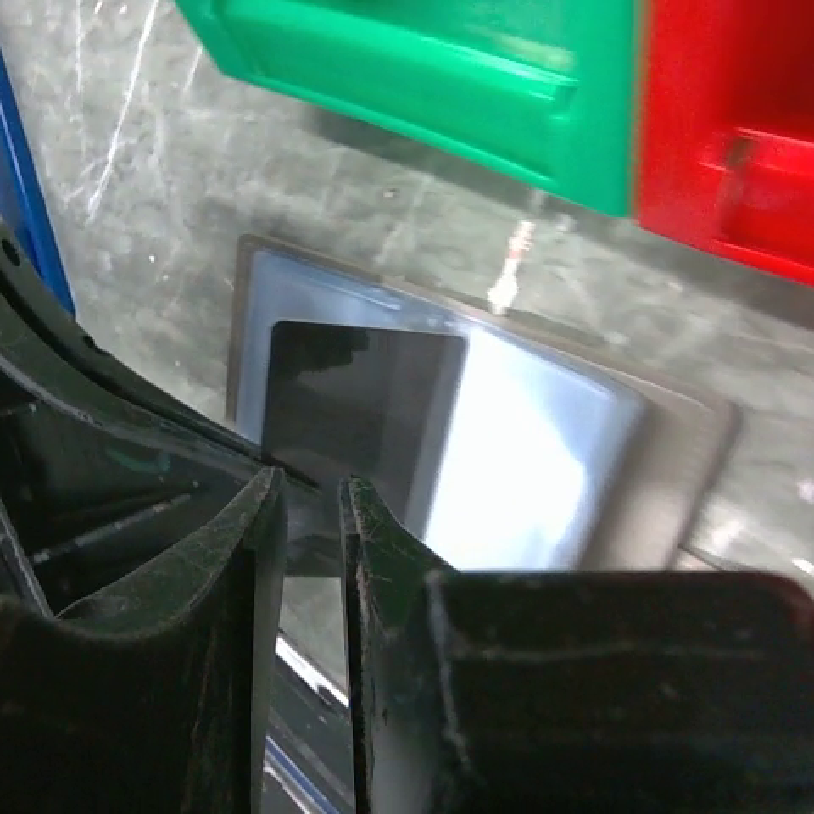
Operator: How far must the end effector move forward until its tips are level with the green bin @ (519, 85)? Use a full sentence.
Robot: The gripper's remaining advance to be level with the green bin @ (519, 85) is 1.4 inches.
Operator: distance gripper fingertips→the red bin @ (753, 173)? Use a full sentence.
Robot: The straight-line distance between the gripper tips and the red bin @ (753, 173) is 3.8 inches.
Operator: How far should the hand move laterally to line up with the green bin @ (519, 85)? Use a full sentence.
Robot: In the left-right direction, the green bin @ (519, 85) is displaced from the claw by 1.4 inches to the right.
